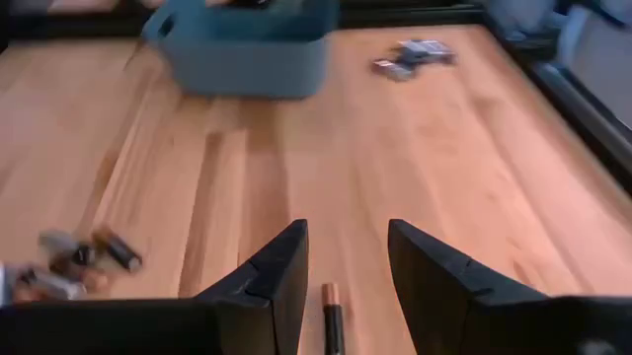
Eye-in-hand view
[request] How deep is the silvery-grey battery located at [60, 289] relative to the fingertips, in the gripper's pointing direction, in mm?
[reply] 96 mm
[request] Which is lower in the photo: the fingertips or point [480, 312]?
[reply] point [480, 312]
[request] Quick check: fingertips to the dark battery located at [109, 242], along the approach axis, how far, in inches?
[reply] 5.1 in
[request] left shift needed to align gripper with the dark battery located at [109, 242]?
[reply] yes
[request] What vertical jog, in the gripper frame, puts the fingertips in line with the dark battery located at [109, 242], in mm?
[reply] down 85 mm
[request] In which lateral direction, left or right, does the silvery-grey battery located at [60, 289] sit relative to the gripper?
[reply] left
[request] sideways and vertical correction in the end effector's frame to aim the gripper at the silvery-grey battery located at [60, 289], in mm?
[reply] left 206 mm, then down 106 mm
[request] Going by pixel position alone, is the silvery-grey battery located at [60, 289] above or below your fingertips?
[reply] below
